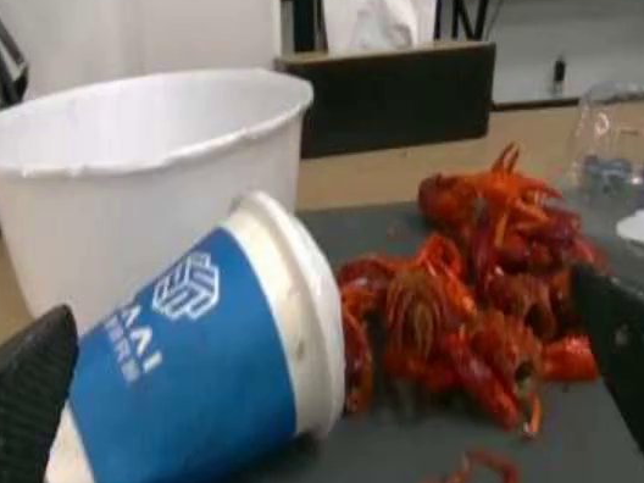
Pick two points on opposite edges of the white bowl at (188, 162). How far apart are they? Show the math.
Physical span: about 18.4 cm
Opposite edges: (3, 236), (300, 118)
Span in the image = sqrt((300 - 3)^2 + (236 - 118)^2) = 320 px
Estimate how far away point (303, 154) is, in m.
0.630
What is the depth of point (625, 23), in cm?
258.9
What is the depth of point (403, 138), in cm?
64.4
